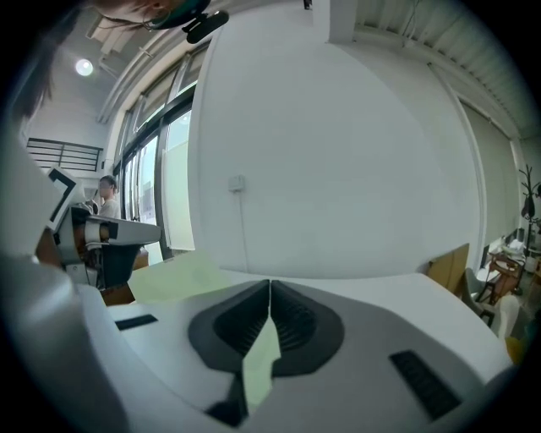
[request] I'd like to know the distance between the surface at 362,152 and the surface at 366,202.
[reply] Roughly 9.6 in.
[request] I'd like to know the distance between the surface at 345,179 and the surface at 287,252.
[reply] Roughly 17.7 in.
[request] I'd like to know the distance between the surface at 269,104 and the surface at 292,102.
[reply] Roughly 5.3 in.
[request] Give the depth of the surface at 366,202 relative to the camera.
[reply] Looks like 20.2 in.
[request] Let me know the depth of the surface at 269,104.
[reply] I'd estimate 23.6 in.
